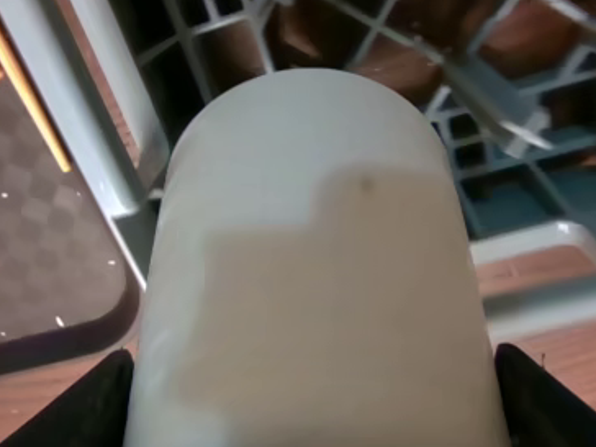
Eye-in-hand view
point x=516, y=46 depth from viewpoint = 21.0 cm.
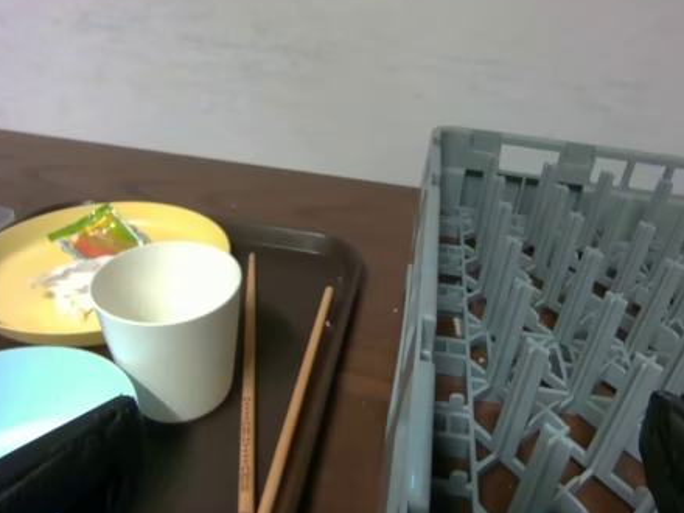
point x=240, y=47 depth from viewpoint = 57.5 cm.
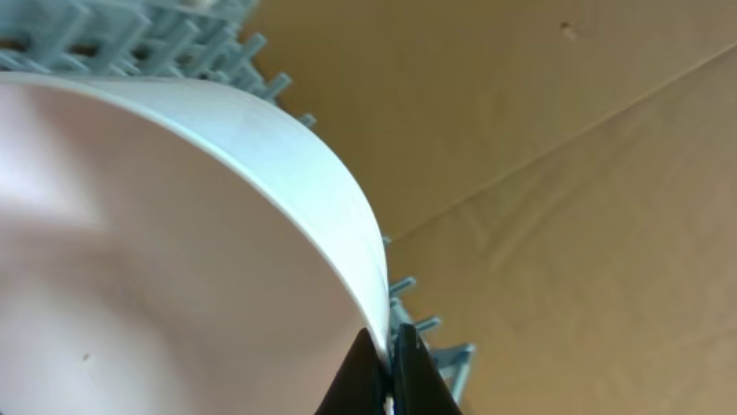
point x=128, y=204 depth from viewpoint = 13.9 cm.
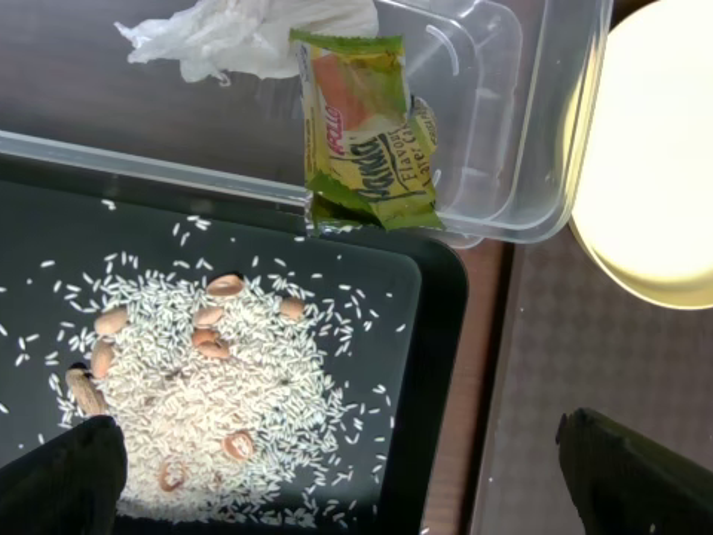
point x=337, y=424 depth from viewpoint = 27.7 cm.
